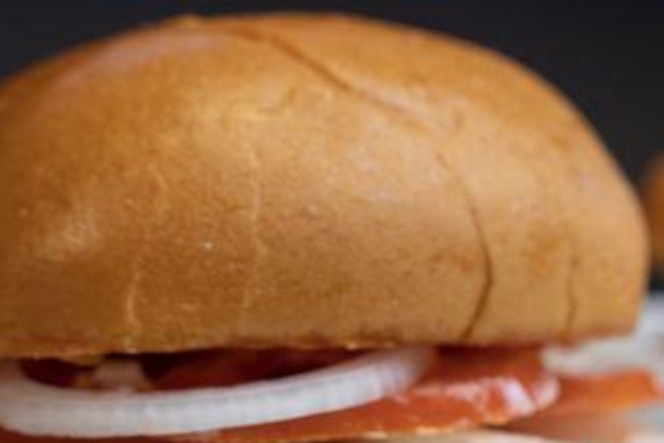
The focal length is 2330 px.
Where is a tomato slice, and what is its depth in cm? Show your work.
Pixel: (421, 403)
Endpoints: (184, 439), (556, 378)
Size in the image = √((556 - 184)² + (439 - 378)²) = 377 px
Real size ≈ 4.9 cm
Depth = focal length · real size / size in the image = 2330 · 4.9 / 377 = 30.3 cm
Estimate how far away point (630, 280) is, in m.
0.329
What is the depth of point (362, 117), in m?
0.297
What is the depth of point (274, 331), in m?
0.286
